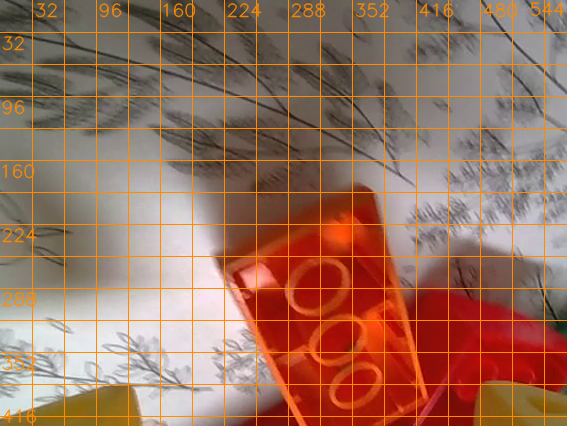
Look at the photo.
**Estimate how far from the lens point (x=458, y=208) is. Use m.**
Approximately 0.14m.

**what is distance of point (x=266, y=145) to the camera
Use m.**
Approximately 0.11m.

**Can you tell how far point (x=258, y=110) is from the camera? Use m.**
Approximately 0.11m.

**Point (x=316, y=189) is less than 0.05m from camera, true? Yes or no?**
No.

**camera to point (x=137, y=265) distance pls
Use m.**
Approximately 0.11m.

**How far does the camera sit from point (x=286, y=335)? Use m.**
Approximately 0.11m.

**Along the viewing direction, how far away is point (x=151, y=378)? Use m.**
Approximately 0.13m.

